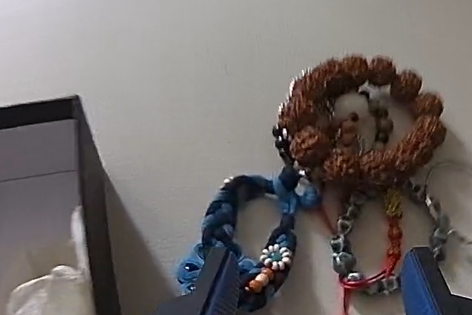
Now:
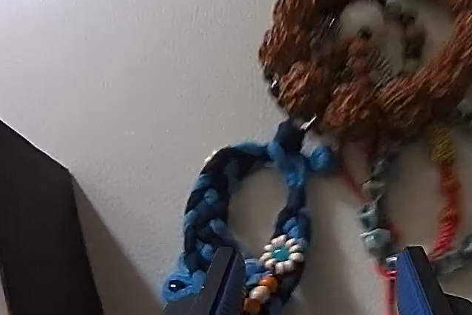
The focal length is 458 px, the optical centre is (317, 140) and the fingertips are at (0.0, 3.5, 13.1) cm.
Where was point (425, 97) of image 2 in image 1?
[391, 168]
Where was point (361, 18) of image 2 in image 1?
[352, 105]
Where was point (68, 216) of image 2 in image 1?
[100, 197]
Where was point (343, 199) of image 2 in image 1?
[317, 229]
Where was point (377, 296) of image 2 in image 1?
[335, 299]
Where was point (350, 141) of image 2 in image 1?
[329, 190]
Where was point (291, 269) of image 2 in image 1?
[282, 268]
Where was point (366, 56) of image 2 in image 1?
[353, 132]
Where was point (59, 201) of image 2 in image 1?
[99, 183]
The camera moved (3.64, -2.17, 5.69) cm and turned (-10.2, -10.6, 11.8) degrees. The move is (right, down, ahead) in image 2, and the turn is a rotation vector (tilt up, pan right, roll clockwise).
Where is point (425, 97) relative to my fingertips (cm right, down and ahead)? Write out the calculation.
In image 1: (391, 168)
Lens distortion: small
Corrected for the turn = (391, 168) rotated by (10.2, 10.6, -11.8) degrees = (478, 60)
Shift in x = 478 - 425 = 53 px
Pixels from centre = 478 - 317 = 161 px
Depth = (focal length × move right - pixels from centre × move ahead) / shift = (458 × 3.64 - 161 × 5.69) / 53 = (1667.12 - 916.09) / 53 = 751.03 / 53 = 14.2 cm
Right of the camera = (x - centre x) × depth / focal length = (425 - 317) × 14.2 / 458 = 3.3 cm
Down from the camera = (y - centre y) × depth / focal length = (97 - 140) × 14.2 / 458 = -1.3 cm
From the fingertips = (right, down, depth) - fingertips = (3.3, -1.3, 14.2) - (0.0, 3.5, 13.1) = (3.3, -4.8, 1.1) cm
Between the fingers? no
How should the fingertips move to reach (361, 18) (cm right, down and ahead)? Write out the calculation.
In image 1: (352, 105)
Lens distortion: small
Corrected for the turn = (352, 105) rotated by (10.2, 10.6, -11.8) degrees = (424, 3)
Shift in x = 424 - 361 = 63 px
Pixels from centre = 424 - 317 = 107 px
Depth = (focal length × move right - pixels from centre × move ahead) / shift = (458 × 3.64 - 107 × 5.69) / 63 = (1667.12 - 608.83) / 63 = 1058.29 / 63 = 16.8 cm
Right of the camera = (x - centre x) × depth / focal length = (361 - 317) × 16.8 / 458 = 1.6 cm
Down from the camera = (y - centre y) × depth / focal length = (18 - 140) × 16.8 / 458 = -4.5 cm
From the fingertips = (right, down, depth) - fingertips = (1.6, -4.5, 16.8) - (0.0, 3.5, 13.1) = (1.6, -8.0, 3.7) cm
Between the fingers? no
